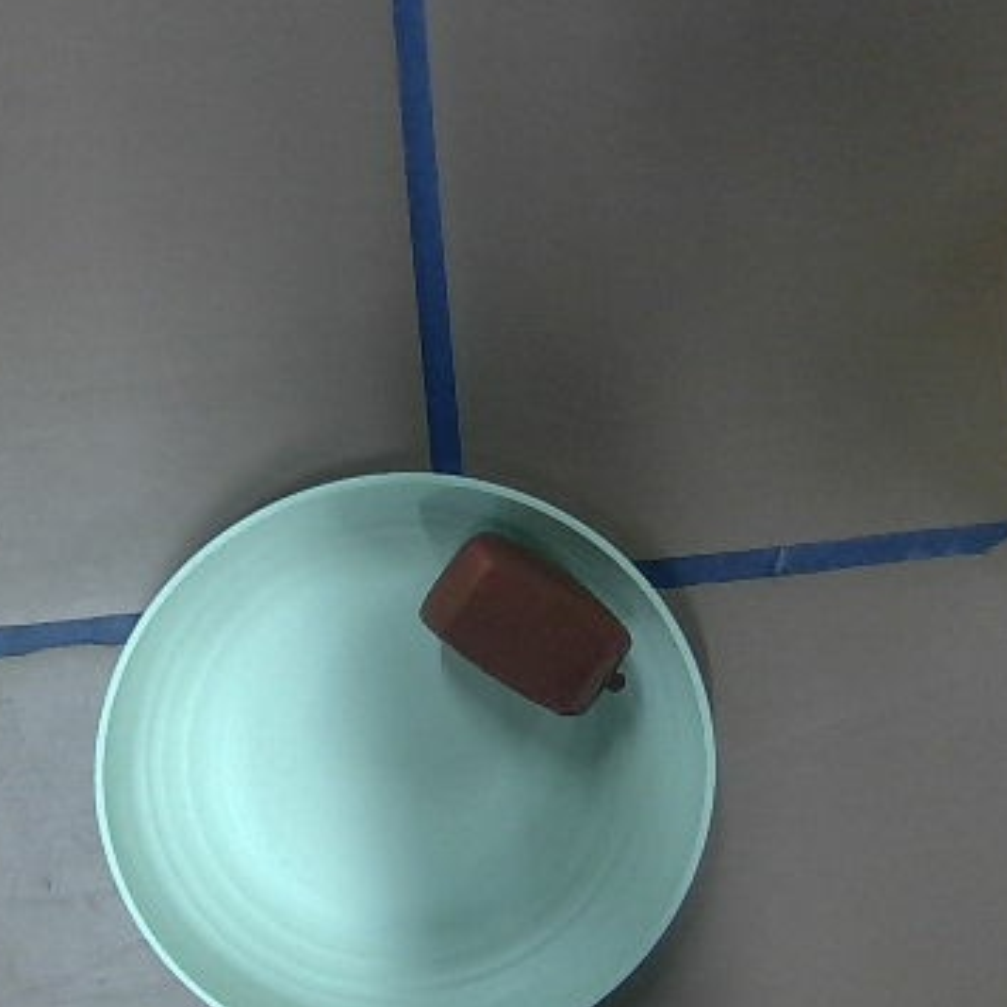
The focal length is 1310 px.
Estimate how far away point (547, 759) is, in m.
0.441
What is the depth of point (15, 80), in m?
0.408
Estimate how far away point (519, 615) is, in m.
0.391
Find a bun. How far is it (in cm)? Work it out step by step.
Position in the image: (524, 626)
Opposite edges: (447, 568), (621, 690)
Span in pixels = √((621 - 447)² + (690 - 568)²) = 213 px
Physical span ≈ 6.8 cm
Depth = focal length · physical span / span in pixels = 1310 · 6.8 / 213 = 41.8 cm
